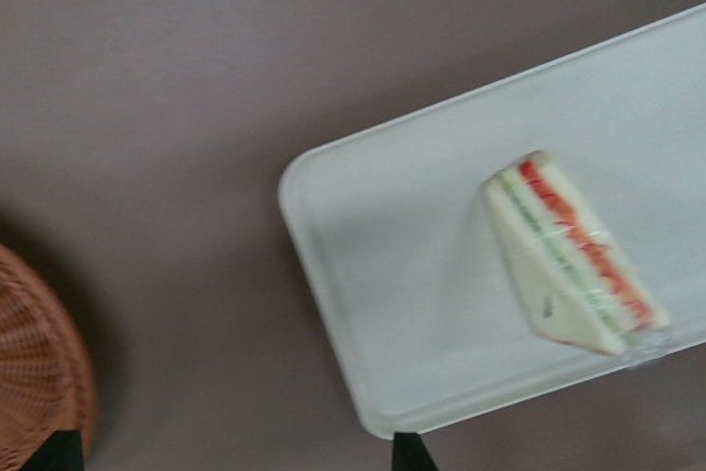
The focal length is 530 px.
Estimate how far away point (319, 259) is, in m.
0.410
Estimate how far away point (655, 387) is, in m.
0.465
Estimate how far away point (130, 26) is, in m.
0.351
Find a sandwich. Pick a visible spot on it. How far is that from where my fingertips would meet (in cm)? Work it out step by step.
Where the fingertips would meet: pixel (241, 439), depth ≈ 16.3 cm
Sandwich: pixel (575, 259), depth ≈ 34.6 cm
Ahead = object depth − fingertip depth = 34.6 − 16.3 = 18.3 cm
Right of the fingertips ≈ 20.7 cm
Down from the fingertips ≈ -6.0 cm
Distance = √(ahead² + right² + down²) = √(18.3² + 20.7² + (-6.0)²) = 28.3 cm
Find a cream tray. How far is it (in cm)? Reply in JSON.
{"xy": [413, 238], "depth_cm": 40.8}
